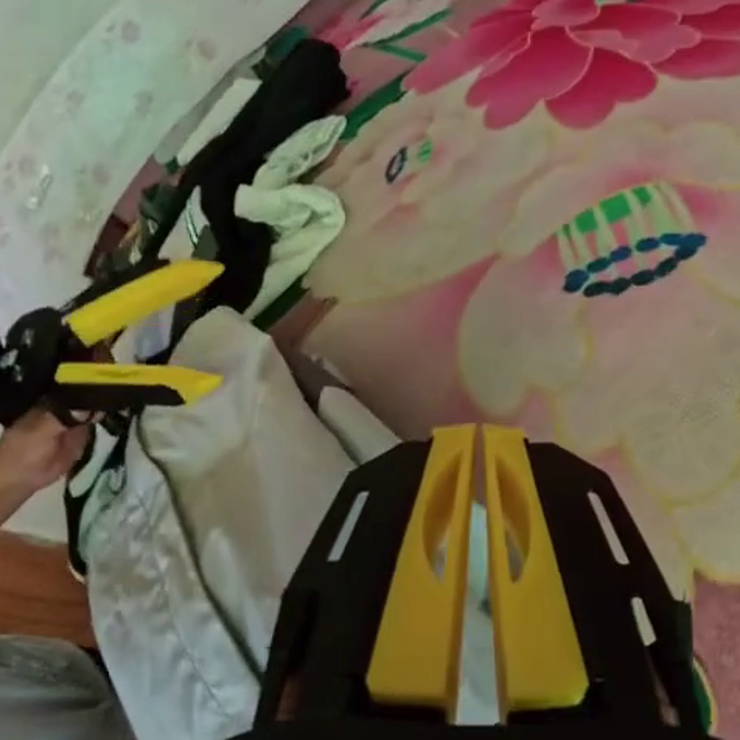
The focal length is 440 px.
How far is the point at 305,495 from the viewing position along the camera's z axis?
236mm

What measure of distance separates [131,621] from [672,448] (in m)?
0.378

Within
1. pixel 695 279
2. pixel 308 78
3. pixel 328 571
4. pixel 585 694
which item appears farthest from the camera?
pixel 308 78

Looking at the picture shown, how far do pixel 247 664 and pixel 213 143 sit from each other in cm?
72.8

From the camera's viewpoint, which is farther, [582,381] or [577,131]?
[577,131]

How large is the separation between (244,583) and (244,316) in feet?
1.188

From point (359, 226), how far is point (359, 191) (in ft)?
0.228

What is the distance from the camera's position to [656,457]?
0.198 meters

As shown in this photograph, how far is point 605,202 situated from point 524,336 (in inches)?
5.13

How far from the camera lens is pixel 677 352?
0.707 ft

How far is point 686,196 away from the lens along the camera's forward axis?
25.4cm

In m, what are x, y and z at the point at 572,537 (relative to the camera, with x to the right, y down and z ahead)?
(0.038, 0.032, 0.074)

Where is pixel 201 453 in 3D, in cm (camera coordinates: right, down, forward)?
(-11.9, 5.3, 29.6)

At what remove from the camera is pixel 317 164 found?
64.1 cm

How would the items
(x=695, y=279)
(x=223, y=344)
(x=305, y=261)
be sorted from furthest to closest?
1. (x=305, y=261)
2. (x=223, y=344)
3. (x=695, y=279)

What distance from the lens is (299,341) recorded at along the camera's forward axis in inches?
17.82

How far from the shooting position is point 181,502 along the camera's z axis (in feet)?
0.944

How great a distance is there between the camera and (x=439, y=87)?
1.801ft

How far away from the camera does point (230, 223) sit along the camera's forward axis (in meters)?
0.533

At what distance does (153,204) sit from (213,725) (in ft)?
2.466

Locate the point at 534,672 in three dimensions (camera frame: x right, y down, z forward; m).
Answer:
(0.023, 0.045, 0.052)

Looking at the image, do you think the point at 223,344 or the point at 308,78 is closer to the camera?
the point at 223,344

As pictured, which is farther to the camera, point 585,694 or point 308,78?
point 308,78
